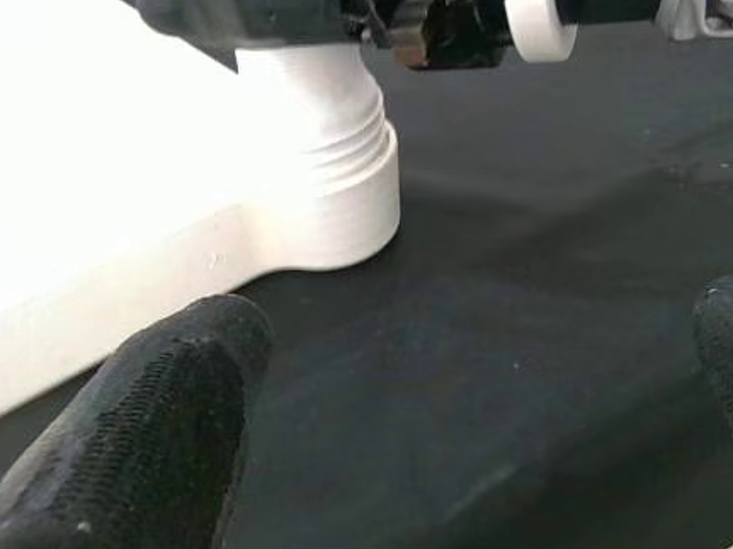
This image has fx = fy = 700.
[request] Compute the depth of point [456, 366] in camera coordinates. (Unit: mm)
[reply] 234 millimetres
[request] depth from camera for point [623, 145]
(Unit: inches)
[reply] 12.3 inches
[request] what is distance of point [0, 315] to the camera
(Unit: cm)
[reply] 21.9 centimetres
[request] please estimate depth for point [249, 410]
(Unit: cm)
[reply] 9.4 centimetres
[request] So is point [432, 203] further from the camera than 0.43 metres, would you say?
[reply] no
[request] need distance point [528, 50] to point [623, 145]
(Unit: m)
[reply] 0.172 metres
